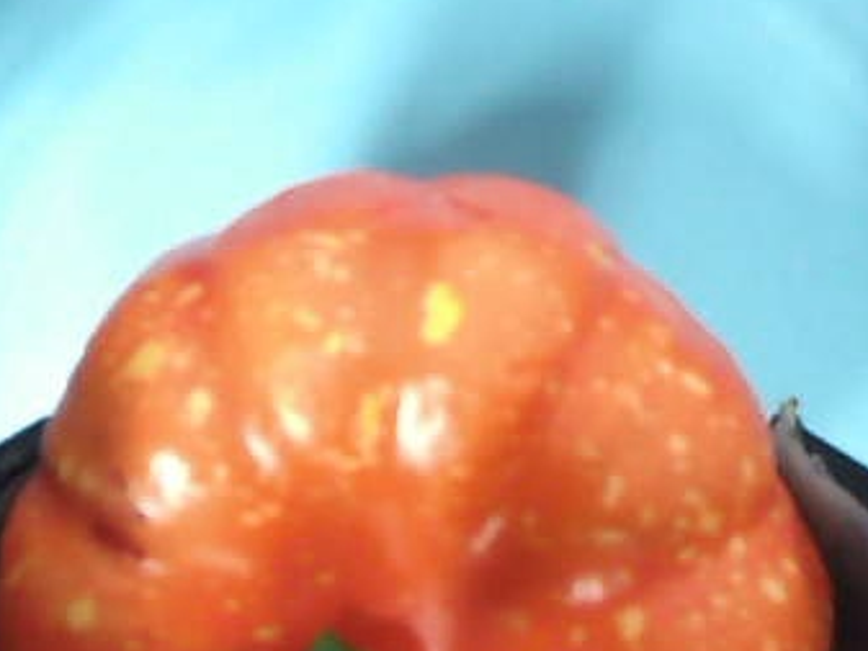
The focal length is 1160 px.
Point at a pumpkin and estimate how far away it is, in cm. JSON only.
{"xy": [410, 513], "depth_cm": 8.7}
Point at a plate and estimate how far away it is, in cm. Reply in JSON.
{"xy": [810, 75], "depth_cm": 17.6}
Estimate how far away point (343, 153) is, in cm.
18.6
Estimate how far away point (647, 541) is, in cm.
8.8
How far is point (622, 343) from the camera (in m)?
0.095
